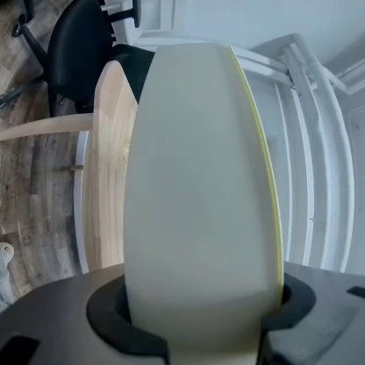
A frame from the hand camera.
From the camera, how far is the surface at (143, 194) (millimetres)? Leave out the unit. 72
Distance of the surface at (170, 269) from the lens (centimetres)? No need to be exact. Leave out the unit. 7
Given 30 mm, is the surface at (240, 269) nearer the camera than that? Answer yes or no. no
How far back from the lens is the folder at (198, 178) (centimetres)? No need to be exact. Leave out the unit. 7
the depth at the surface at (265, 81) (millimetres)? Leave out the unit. 1177
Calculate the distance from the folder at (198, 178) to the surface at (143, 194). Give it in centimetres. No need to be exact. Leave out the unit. 3
